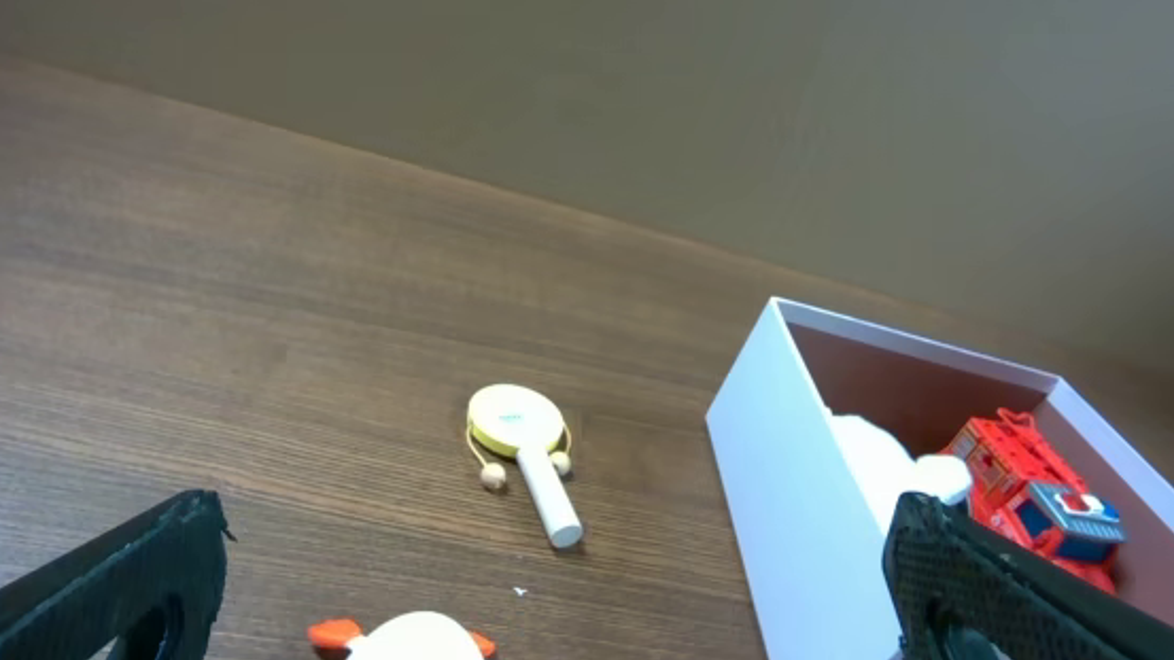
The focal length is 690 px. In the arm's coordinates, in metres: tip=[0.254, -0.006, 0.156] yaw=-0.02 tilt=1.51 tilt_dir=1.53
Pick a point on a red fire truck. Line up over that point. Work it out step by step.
Red fire truck: at (1032, 504)
Where the gripper would land: below the image
Error right in the image ≈ 0.277 m
Error up in the image ≈ 0.171 m
Image right, in the arm's axes = (cos(yaw), sin(yaw)) = (cos(-0.02), sin(-0.02)) = (1.000, -0.020)
Image up, in the arm's axes = (-sin(yaw), cos(yaw)) = (0.020, 1.000)
Move = error right × image right + error up × image up = 0.277 × (1.000, -0.020) + 0.171 × (0.020, 1.000) = (0.280, 0.165) m
Goal = tip + move = (0.254, -0.006) + (0.280, 0.165) = (0.534, 0.159) m
Distance to move = √(0.280² + 0.165²) = 0.325 m
Lined up already (within 0.02 m)? 0.325 ≥ 0.02, so no
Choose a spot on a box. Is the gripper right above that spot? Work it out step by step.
Box: at (809, 588)
Where the gripper would land: below the image
Error right in the image ≈ 0.143 m
Error up in the image ≈ 0.108 m
Image right, in the arm's axes = (cos(yaw), sin(yaw)) = (cos(-0.02), sin(-0.02)) = (1.000, -0.020)
Image up, in the arm's axes = (-sin(yaw), cos(yaw)) = (0.020, 1.000)
Move = error right × image right + error up × image up = 0.143 × (1.000, -0.020) + 0.108 × (0.020, 1.000) = (0.145, 0.105) m
Goal = tip + move = (0.254, -0.006) + (0.145, 0.105) = (0.399, 0.099) m
Distance to move = √(0.145² + 0.105²) = 0.179 m
Lined up (within 0.02 m)? 0.179 ≥ 0.02, so no
